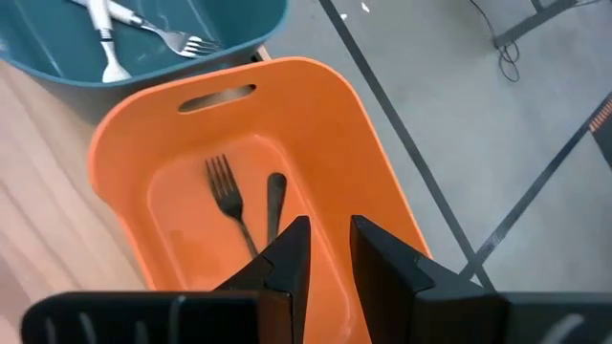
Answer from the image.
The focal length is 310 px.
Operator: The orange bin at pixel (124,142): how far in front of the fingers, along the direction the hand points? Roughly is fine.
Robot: about 0.10 m
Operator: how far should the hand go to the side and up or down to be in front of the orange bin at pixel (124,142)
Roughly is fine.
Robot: 0.13 m left, then 0.00 m up
